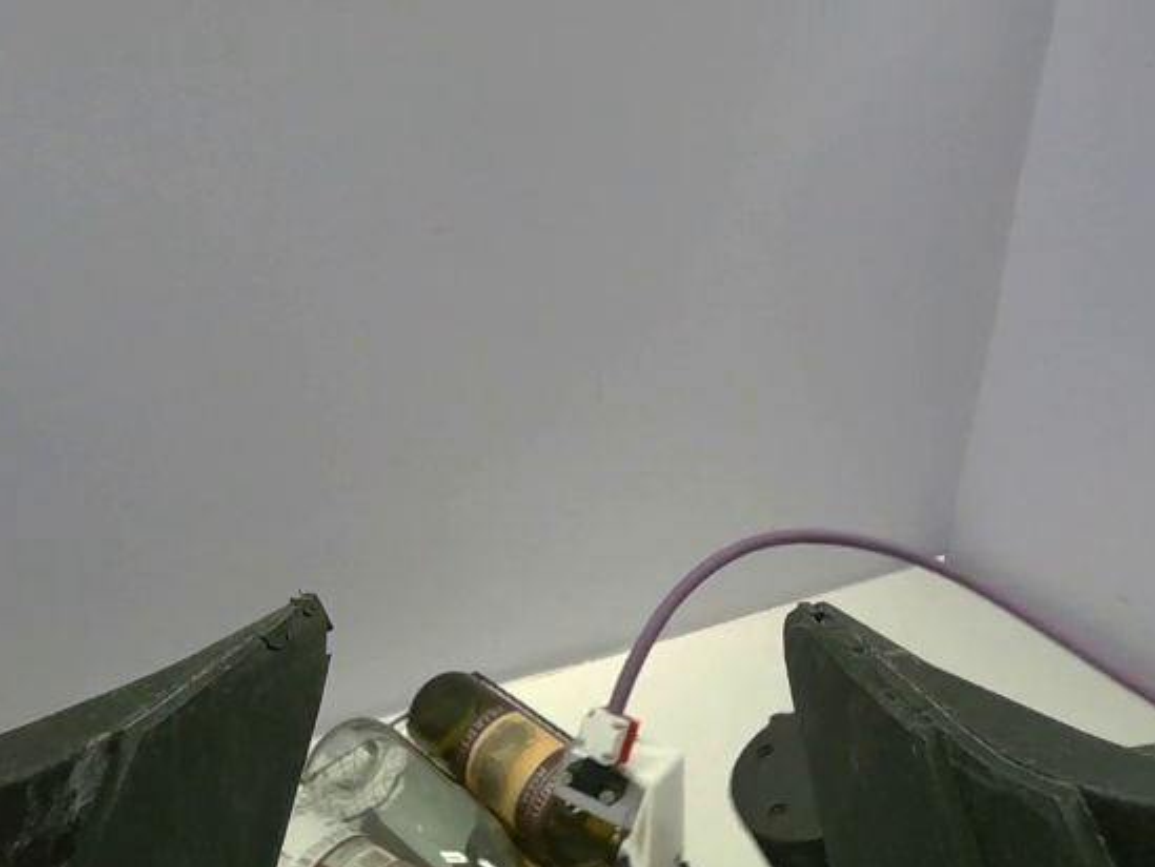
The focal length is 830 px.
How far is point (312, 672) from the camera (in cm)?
14.2
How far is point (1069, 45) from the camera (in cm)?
86.4
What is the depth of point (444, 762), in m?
0.65
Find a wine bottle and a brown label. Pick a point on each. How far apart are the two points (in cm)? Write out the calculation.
Wine bottle: pixel (367, 777), depth: about 59.9 cm
Brown label: pixel (508, 752), depth: about 61.1 cm
Gap in the image plane: about 10.3 cm
Depth gap = 61.1 - 59.9 = 1.2 cm
Total distance = sqrt(gap in the image plane^2 + depth gap^2) = sqrt(10.3^2 + 1.2^2) = 10.4 cm
